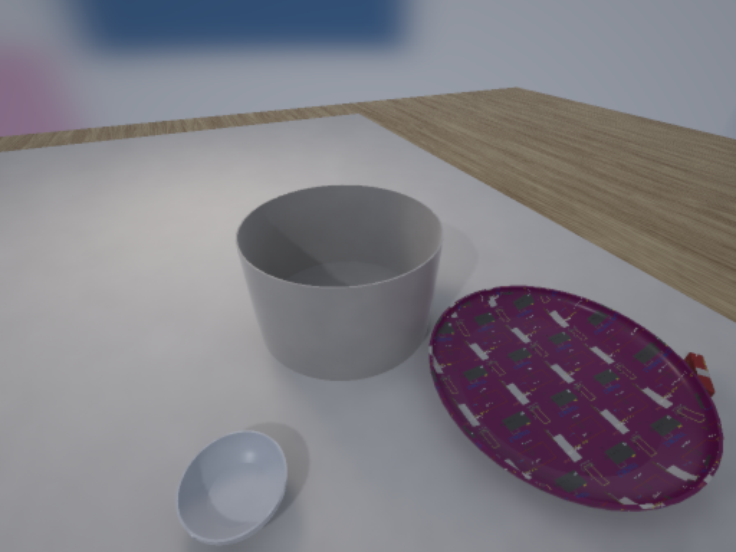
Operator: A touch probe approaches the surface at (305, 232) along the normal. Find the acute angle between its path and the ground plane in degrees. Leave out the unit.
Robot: 1
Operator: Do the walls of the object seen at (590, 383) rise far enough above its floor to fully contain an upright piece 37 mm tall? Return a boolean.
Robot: false
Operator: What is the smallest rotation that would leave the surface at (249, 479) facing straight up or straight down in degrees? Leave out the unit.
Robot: 0
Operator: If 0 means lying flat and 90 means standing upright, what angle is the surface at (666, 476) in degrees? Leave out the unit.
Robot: 23
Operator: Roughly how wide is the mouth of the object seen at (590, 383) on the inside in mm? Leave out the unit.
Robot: 270
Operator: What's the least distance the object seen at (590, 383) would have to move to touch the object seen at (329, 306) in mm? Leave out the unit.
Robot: 10
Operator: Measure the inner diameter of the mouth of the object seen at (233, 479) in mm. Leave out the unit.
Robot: 82
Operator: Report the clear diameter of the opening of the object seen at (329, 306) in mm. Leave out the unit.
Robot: 226
